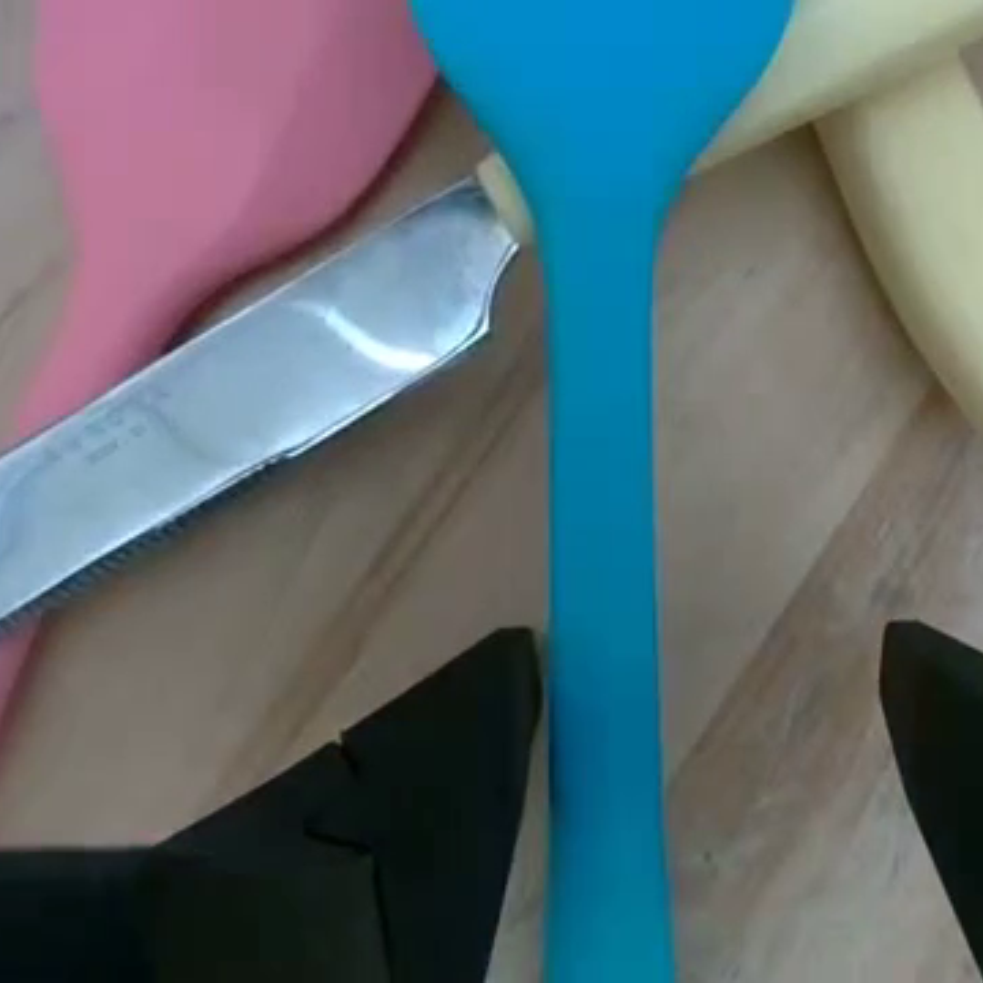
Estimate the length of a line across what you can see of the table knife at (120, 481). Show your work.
True size ≈ 1.3 cm
Edges: (79, 410), (153, 537)
Size in the image = √((153 − 79)² + (537 − 410)²) = 147 px
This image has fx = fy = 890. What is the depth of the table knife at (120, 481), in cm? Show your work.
Depth = focal length × true size / size in the image = 890 × 1.3 / 147 = 7.9 cm
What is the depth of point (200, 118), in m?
0.078
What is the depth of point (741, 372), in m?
0.088
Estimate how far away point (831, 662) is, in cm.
9.6
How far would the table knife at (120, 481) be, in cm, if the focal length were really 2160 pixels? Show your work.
Depth = focal length × true size / size in the image = 2160 × 1.3 / 147 = 19.1 cm
